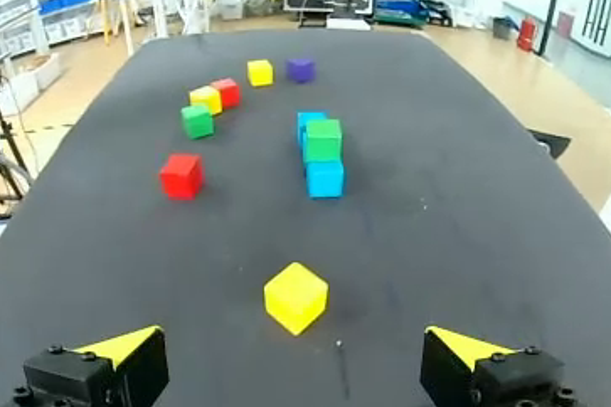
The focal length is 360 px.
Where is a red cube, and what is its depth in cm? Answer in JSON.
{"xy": [182, 174], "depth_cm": 30.7}
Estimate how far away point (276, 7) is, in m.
3.68
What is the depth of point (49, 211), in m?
0.31
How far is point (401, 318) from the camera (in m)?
0.24
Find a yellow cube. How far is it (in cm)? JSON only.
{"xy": [293, 295], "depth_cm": 21.8}
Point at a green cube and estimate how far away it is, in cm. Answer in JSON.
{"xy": [197, 118], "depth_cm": 38.9}
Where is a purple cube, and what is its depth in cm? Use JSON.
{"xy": [302, 68], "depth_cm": 50.8}
